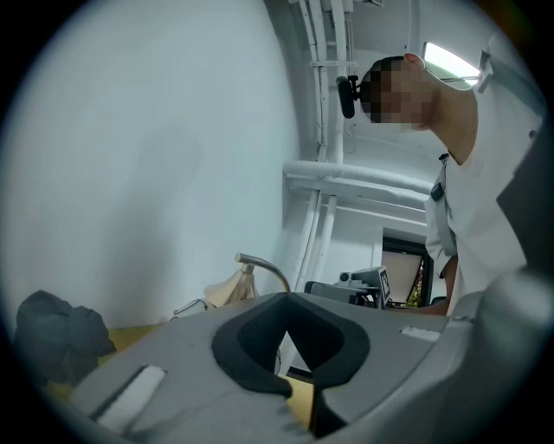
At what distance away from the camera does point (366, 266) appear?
114.7 centimetres

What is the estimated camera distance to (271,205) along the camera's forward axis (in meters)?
1.124

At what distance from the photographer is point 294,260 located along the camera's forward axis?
45.42 inches

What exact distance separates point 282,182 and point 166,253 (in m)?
1.113

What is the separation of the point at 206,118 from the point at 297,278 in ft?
3.982

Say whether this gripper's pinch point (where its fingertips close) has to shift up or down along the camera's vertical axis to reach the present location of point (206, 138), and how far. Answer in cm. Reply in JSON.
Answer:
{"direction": "up", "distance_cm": 38.1}

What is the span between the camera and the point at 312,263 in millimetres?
1117

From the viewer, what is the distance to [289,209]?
158.5cm

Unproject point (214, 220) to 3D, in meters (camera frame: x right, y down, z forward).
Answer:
(-0.292, -0.007, 0.560)

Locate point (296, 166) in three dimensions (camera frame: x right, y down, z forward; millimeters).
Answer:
(172, -533, 1176)

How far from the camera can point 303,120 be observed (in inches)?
60.41

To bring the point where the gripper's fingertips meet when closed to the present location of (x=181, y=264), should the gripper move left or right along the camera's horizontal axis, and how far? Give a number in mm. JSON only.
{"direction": "left", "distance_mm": 380}

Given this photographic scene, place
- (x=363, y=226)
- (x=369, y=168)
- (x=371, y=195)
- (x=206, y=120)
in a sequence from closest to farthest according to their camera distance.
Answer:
(x=206, y=120)
(x=369, y=168)
(x=371, y=195)
(x=363, y=226)

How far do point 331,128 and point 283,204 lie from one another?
46.07 inches

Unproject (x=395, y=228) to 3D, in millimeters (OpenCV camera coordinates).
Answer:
(1350, 72, 1215)

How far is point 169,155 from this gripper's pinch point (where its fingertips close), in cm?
48.1

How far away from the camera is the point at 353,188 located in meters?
1.168

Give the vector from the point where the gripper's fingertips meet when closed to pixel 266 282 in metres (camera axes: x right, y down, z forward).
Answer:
(-0.134, 0.569, 1.170)

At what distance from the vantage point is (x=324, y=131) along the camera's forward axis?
1378 mm

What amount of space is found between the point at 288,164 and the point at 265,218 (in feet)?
1.917

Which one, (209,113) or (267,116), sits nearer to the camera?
(209,113)

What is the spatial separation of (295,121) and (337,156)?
66.0cm

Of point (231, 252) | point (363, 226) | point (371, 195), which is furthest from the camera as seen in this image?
point (363, 226)

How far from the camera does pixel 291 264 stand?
1.319m

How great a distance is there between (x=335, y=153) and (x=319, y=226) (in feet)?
2.520

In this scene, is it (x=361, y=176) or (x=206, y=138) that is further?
(x=361, y=176)

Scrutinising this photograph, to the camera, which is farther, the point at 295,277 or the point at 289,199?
the point at 289,199
